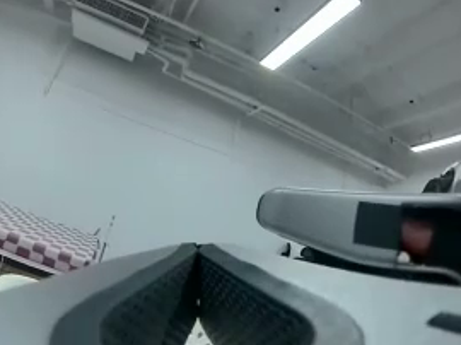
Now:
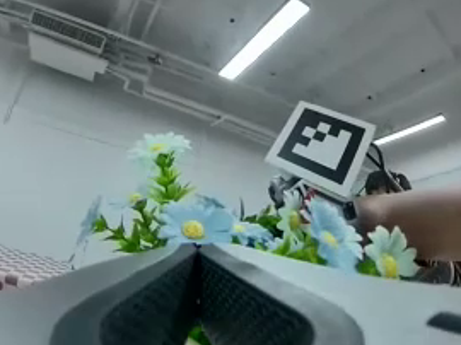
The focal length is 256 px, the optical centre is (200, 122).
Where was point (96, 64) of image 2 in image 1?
[137, 44]
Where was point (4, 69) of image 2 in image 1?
[46, 44]
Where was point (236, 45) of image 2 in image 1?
[280, 35]
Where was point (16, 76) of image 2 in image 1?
[57, 51]
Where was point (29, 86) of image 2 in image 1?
[70, 62]
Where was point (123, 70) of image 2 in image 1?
[164, 53]
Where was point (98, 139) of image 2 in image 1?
[133, 119]
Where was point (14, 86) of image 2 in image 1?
[55, 61]
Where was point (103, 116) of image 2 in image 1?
[140, 97]
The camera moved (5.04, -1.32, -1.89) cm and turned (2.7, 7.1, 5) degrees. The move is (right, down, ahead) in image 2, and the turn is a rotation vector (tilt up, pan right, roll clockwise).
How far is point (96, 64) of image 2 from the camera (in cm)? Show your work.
In image 1: (137, 44)
Lens distortion: too large to triangulate
Depth by eye ≈ 285.8 cm
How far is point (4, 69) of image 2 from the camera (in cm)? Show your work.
In image 1: (46, 44)
Lens distortion: too large to triangulate
Depth by eye ≈ 280.1 cm
